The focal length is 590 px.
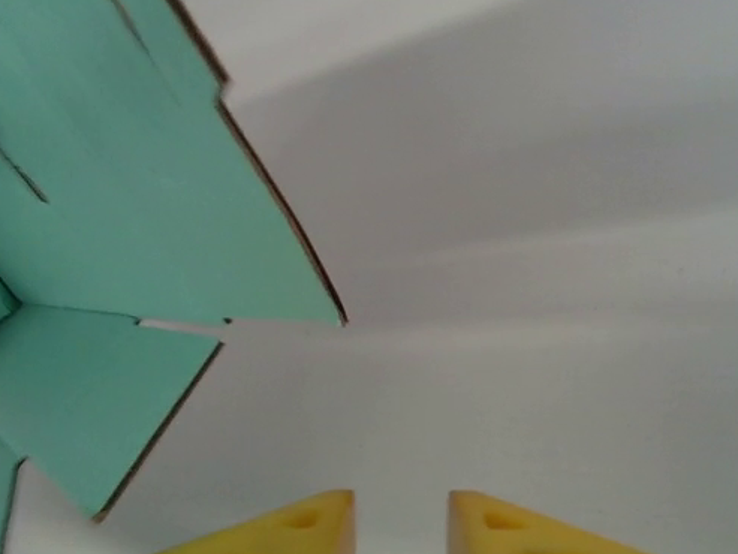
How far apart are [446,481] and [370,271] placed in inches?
4.03

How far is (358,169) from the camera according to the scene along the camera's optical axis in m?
0.303

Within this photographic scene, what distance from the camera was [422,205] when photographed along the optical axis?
0.264 m

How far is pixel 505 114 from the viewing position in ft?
0.841

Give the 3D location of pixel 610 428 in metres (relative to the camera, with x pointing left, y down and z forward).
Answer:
(-0.074, 0.047, 0.175)

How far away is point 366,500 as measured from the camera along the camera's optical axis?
0.218 metres

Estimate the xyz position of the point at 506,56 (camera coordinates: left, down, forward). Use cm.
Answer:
(-6.4, -10.3, 27.1)

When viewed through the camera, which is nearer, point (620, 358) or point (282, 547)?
point (282, 547)

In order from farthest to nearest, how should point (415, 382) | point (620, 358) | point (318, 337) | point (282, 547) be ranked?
1. point (318, 337)
2. point (415, 382)
3. point (620, 358)
4. point (282, 547)

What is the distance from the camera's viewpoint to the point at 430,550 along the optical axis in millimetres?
194

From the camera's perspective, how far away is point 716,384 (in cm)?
16.2

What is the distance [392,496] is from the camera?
8.31 inches

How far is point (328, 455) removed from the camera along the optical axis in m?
0.237

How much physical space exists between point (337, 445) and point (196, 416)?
3.80 inches

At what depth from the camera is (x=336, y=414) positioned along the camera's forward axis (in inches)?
9.62

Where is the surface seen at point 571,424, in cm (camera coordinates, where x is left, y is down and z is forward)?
(-6.5, 4.7, 18.2)

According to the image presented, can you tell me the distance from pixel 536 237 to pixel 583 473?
8.9 centimetres

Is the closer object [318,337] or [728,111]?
[728,111]

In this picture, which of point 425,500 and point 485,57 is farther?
point 485,57

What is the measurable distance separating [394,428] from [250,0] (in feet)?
1.305

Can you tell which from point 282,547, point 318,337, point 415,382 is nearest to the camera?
point 282,547

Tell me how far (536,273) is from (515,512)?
0.143 m

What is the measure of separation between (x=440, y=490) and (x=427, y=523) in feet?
0.039
